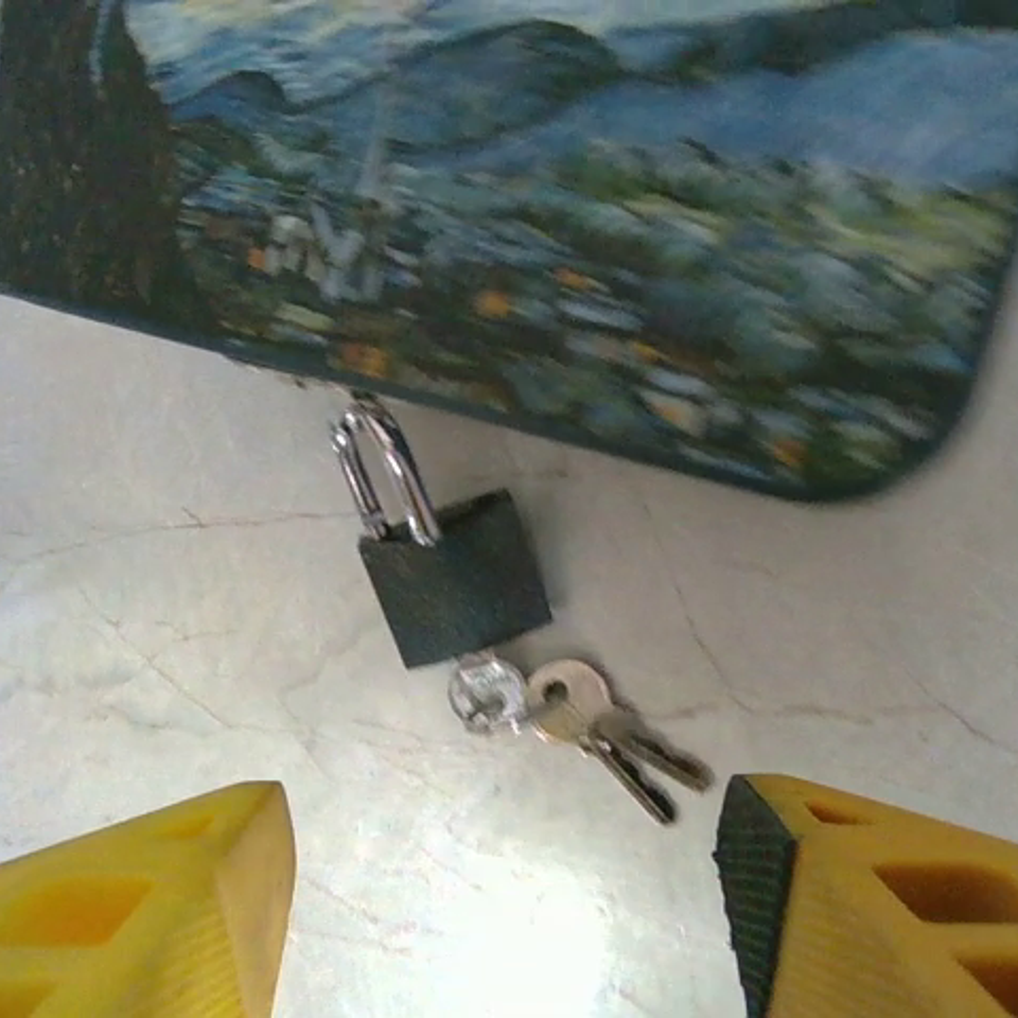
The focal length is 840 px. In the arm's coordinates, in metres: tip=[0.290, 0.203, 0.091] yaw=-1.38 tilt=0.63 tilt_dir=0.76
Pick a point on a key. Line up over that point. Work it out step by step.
Key: at (613, 732)
Going straight down, the gripper lands at: (650, 707)
Gap right in the image ≈ -0.008 m
Gap up in the image ≈ -0.006 m
Image right, in the arm's axes = (cos(yaw), sin(yaw)) = (cos(-1.38), sin(-1.38)) = (0.190, -0.982)
Image up, in the arm's axes = (-sin(yaw), cos(yaw)) = (0.982, 0.190)
Move = gap right × image right + gap up × image up = -0.008 × (0.190, -0.982) + (-0.006) × (0.982, 0.190) = (-0.007, 0.007) m
Goal = tip + move = (0.290, 0.203) + (-0.007, 0.007) = (0.283, 0.210) m
Length of the move = √((-0.007)² + 0.007²) = 0.010 m
Lined up before moving (within 0.02 m)? 0.010 < 0.02, so yes
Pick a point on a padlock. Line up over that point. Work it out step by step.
Padlock: at (454, 577)
Going straight down, the gripper lands at: (650, 707)
Gap right in the image ≈ -0.034 m
Gap up in the image ≈ 0.027 m
Image right, in the arm's axes = (cos(yaw), sin(yaw)) = (cos(-1.38), sin(-1.38)) = (0.190, -0.982)
Image up, in the arm's axes = (-sin(yaw), cos(yaw)) = (0.982, 0.190)
Move = gap right × image right + gap up × image up = -0.034 × (0.190, -0.982) + 0.027 × (0.982, 0.190) = (0.020, 0.039) m
Goal = tip + move = (0.290, 0.203) + (0.020, 0.039) = (0.310, 0.242) m
Length of the move = √(0.020² + 0.039²) = 0.044 m
Lined up before moving (within 0.02 m)? 0.044 ≥ 0.02, so no
